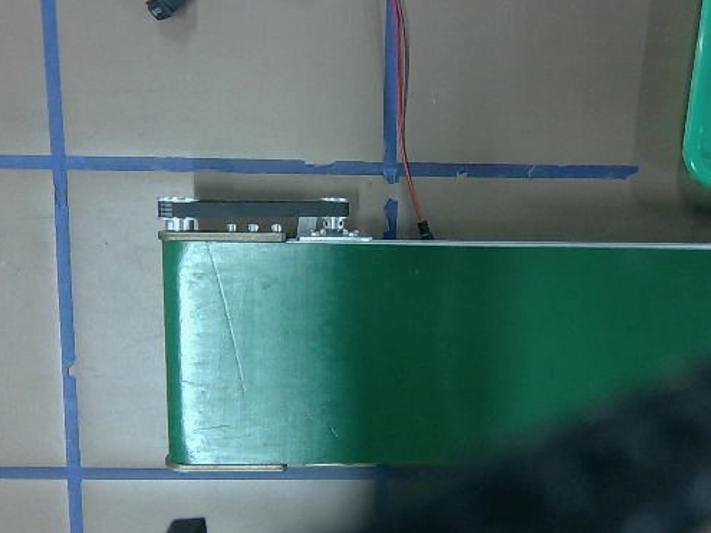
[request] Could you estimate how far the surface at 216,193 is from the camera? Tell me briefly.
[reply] The surface at 216,193 lies at roughly 48.9 cm from the camera.
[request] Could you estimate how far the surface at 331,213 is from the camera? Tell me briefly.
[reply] The surface at 331,213 lies at roughly 45.2 cm from the camera.
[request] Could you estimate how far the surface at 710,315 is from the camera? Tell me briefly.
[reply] The surface at 710,315 lies at roughly 44.6 cm from the camera.
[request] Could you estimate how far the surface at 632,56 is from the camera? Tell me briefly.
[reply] The surface at 632,56 lies at roughly 48.9 cm from the camera.
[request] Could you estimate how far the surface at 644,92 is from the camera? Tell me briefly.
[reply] The surface at 644,92 lies at roughly 49.3 cm from the camera.
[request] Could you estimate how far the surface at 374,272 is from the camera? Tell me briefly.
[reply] The surface at 374,272 lies at roughly 43.0 cm from the camera.
